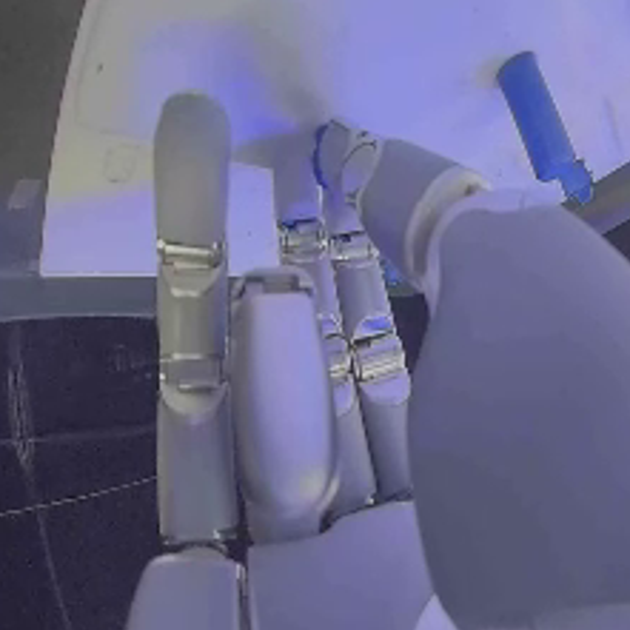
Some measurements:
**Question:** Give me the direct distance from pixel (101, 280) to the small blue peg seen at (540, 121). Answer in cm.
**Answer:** 23.7

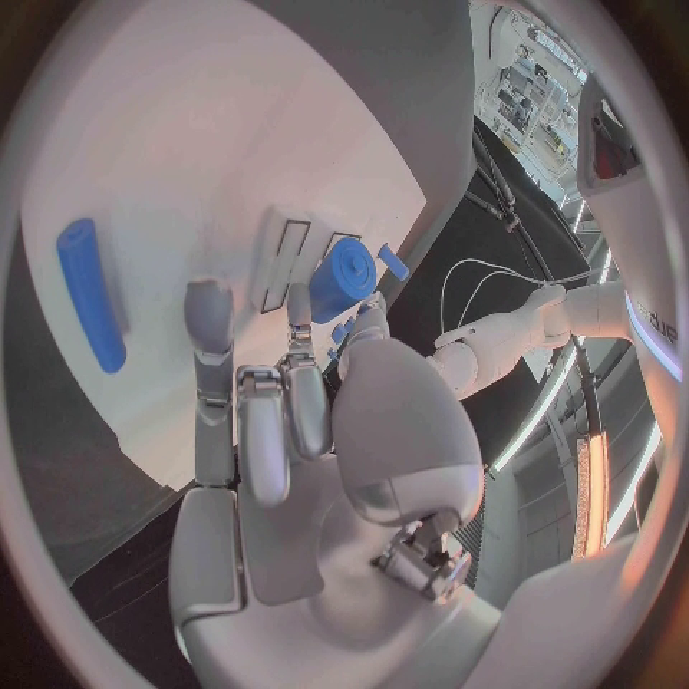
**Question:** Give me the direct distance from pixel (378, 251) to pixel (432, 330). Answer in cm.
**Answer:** 59.8

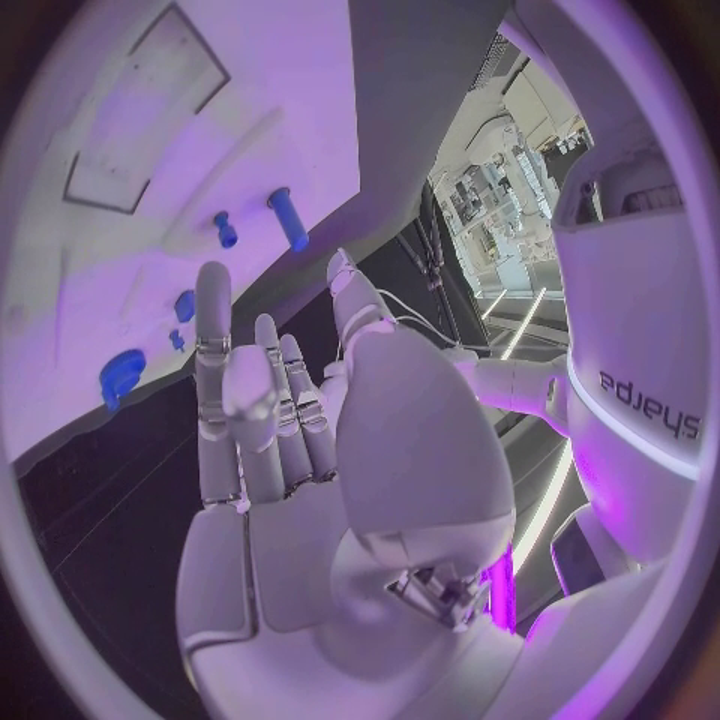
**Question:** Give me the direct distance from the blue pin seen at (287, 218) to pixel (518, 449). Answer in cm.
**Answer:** 391.3

